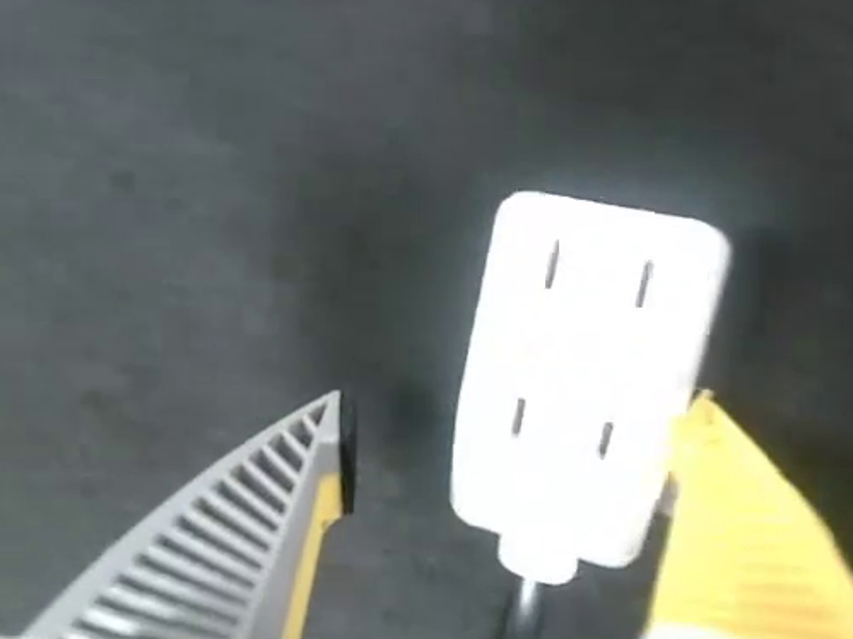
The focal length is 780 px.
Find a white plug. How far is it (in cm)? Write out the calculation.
Pixel: (600, 294)
Opposite edges: (466, 370), (677, 413)
Size in pixels = sqrt((677 - 466)**2 + (413 - 370)**2) = 215 px
True size ~ 2.9 cm
Depth = focal length * true size / size in pixels = 780 * 2.9 / 215 = 10.5 cm
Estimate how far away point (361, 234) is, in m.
0.13
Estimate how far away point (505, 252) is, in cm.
10.7
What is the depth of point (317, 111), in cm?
12.9
